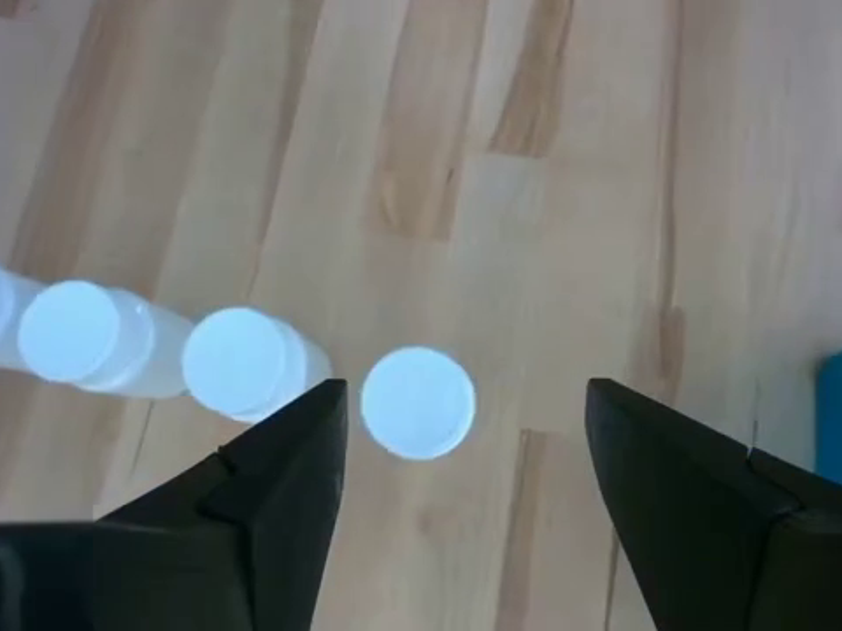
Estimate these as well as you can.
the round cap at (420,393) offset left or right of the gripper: Left: 1.3 centimeters.
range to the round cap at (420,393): 18.8 centimeters.
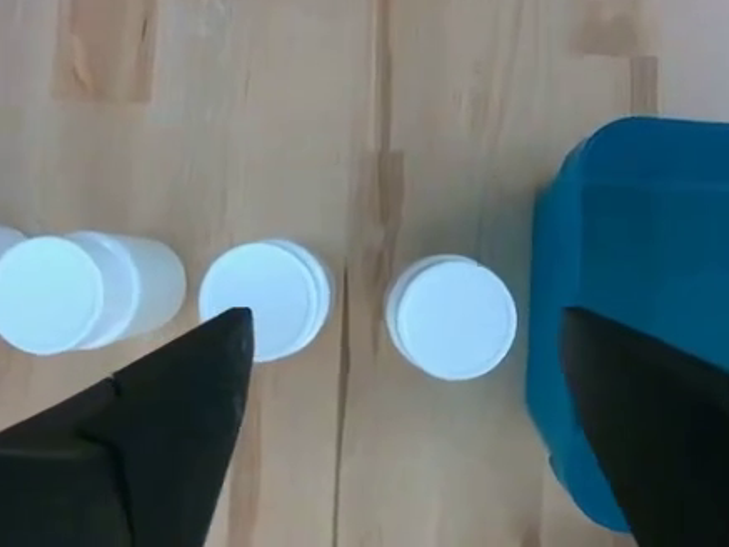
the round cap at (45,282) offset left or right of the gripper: Left: 10.8 centimeters.
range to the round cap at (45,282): 16.3 centimeters.
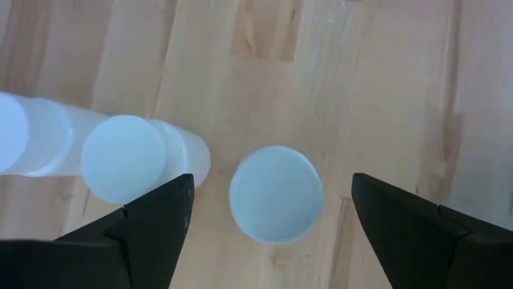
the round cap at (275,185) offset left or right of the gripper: Left: 0.3 centimeters.
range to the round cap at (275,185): 9.9 centimeters.
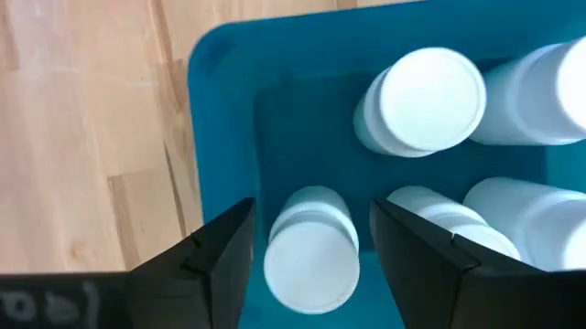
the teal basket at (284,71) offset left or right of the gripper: Left: 1.5 centimeters.
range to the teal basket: 17.6 centimeters.
